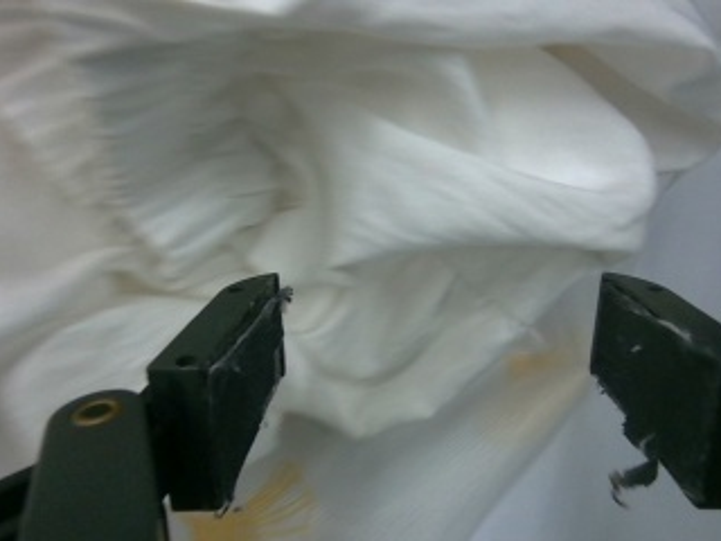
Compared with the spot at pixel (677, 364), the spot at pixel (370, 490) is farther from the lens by 0.082 meters.
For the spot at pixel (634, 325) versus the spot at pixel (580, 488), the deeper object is the spot at pixel (580, 488).
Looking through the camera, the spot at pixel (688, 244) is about 0.197 meters away.
